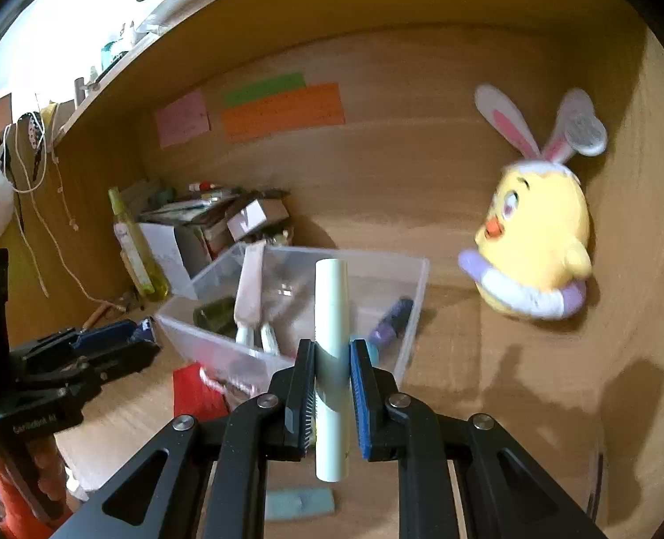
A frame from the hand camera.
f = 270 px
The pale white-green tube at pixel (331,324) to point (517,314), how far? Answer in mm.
~241mm
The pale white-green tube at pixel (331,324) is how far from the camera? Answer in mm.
~117mm
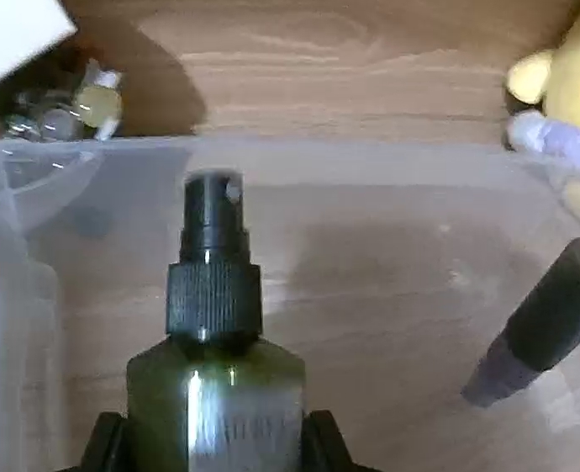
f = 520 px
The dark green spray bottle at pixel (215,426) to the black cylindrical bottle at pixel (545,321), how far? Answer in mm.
~119mm
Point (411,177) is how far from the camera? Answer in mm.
~204mm
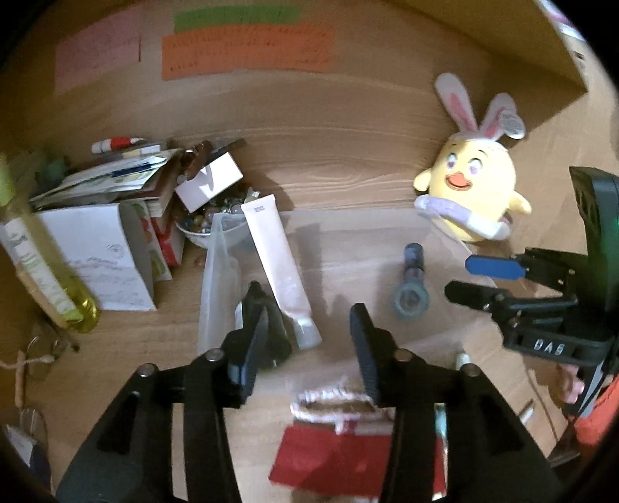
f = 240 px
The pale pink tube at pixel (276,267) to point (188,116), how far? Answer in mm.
~220mm
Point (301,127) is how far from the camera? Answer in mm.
~291mm
